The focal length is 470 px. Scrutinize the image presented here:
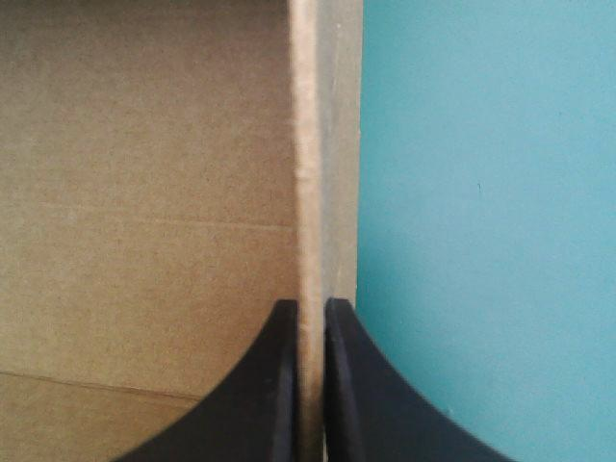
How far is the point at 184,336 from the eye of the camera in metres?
0.195

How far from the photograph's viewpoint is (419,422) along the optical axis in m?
0.070

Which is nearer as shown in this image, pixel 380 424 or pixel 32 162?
pixel 380 424

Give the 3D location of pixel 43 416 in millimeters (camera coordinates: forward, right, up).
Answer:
(194, -106, -84)

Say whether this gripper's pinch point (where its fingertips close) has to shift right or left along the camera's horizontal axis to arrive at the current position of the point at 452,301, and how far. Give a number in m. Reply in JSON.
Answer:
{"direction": "right", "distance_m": 0.110}

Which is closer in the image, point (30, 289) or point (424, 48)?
point (30, 289)

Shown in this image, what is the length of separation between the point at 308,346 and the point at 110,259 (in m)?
0.128

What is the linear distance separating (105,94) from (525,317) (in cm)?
31.6

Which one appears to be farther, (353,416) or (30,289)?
(30,289)

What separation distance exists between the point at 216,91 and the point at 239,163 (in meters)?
0.028

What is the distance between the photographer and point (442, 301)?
366 millimetres

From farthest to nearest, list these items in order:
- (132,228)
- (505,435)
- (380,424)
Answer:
(505,435), (132,228), (380,424)

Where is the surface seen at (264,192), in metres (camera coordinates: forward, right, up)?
(0.182, -0.016, 0.006)

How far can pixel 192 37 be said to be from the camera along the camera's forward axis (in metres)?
0.176

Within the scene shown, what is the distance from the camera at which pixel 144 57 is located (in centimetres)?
17.8

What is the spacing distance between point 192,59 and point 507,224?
28.5 centimetres

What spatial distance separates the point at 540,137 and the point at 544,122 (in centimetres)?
1.3

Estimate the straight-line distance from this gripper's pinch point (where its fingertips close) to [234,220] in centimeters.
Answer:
7.5

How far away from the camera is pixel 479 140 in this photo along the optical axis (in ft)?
1.282

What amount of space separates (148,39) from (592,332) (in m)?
0.342

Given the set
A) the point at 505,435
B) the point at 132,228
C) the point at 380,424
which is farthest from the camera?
the point at 505,435

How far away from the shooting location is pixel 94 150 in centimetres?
18.7

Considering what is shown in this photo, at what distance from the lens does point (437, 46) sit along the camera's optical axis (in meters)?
0.417

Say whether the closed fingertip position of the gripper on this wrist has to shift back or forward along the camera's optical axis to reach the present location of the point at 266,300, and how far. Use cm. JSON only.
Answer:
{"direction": "forward", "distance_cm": 6.8}

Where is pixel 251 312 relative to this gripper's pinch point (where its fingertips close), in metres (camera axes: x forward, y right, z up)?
(0.069, -0.024, -0.010)

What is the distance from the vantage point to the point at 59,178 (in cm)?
19.0

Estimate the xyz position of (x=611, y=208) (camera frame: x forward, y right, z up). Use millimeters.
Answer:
(358, 227, 0)
